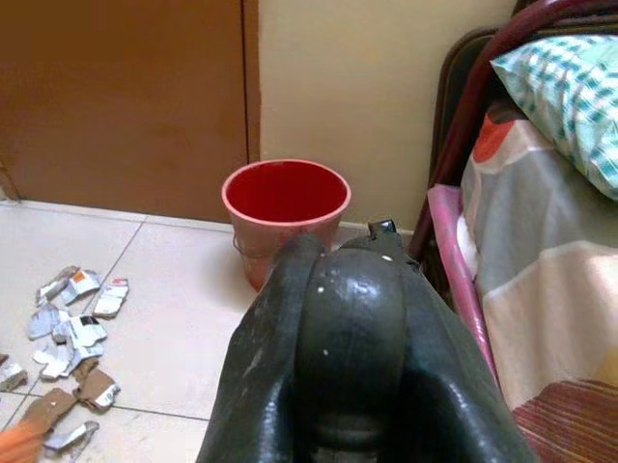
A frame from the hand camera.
true distance the surface at (399,167) to the surface at (346,449) = 100 centimetres
depth at the surface at (541,335) = 47 centimetres
camera range to the surface at (346,449) = 6 centimetres
the surface at (195,238) range from camera = 115 centimetres
the surface at (369,56) depth estimate = 86 centimetres
distance the surface at (541,335) to the surface at (69,280) = 103 centimetres
